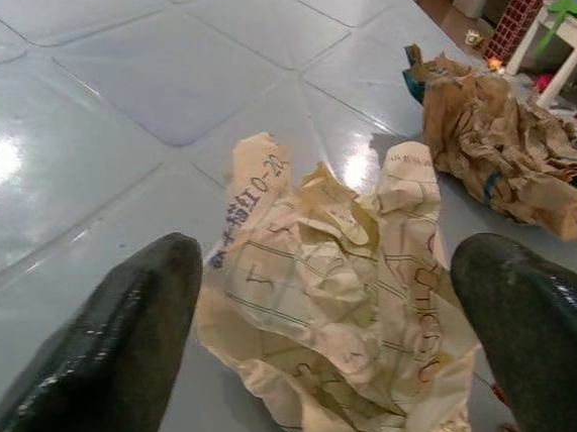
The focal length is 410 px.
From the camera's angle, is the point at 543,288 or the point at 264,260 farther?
the point at 264,260

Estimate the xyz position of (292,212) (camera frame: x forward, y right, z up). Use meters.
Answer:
(0.120, 0.001, 0.001)

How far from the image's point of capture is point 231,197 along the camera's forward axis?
11.9 cm

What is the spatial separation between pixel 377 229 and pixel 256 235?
4.3cm

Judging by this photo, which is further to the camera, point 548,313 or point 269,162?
point 269,162

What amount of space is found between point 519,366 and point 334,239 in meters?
0.066

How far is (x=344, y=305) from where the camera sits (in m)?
0.118

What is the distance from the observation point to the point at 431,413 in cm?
10.0

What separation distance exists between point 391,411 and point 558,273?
0.063 m

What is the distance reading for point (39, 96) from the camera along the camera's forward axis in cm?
19.2

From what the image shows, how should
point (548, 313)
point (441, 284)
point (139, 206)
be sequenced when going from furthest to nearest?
1. point (139, 206)
2. point (441, 284)
3. point (548, 313)

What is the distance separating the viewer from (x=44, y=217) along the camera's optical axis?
0.144 meters

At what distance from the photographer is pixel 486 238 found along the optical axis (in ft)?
0.302

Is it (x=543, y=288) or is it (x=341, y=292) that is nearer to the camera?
(x=543, y=288)

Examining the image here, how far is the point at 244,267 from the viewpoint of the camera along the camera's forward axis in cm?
11.1

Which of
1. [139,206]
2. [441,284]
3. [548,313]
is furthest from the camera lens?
[139,206]

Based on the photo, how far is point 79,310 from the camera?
76 millimetres

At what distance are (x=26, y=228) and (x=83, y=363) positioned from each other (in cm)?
9.9

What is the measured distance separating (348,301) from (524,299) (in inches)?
2.08

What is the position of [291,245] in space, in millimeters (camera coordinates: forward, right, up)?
(116, 1, -8)

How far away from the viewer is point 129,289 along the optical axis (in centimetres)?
7.2

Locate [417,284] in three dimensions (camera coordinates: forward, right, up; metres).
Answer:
(0.111, 0.035, -0.019)

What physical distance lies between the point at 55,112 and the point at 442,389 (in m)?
0.190
